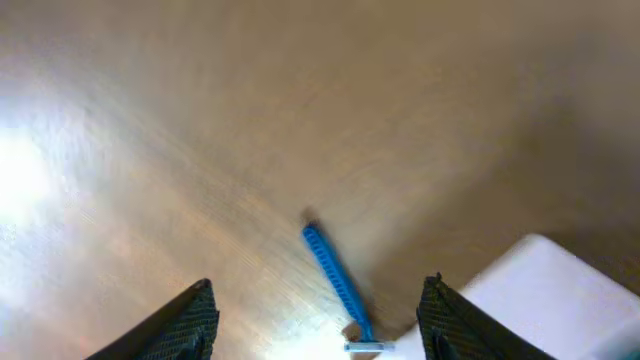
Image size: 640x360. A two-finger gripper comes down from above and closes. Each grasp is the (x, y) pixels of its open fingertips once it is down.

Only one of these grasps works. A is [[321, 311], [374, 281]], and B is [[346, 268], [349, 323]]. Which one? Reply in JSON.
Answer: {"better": "A", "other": "slips"}

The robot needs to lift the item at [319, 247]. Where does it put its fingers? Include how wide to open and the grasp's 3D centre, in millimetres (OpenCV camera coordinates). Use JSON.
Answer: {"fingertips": [[315, 287], [359, 264]], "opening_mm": 39, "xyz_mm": [12, 73, 248]}

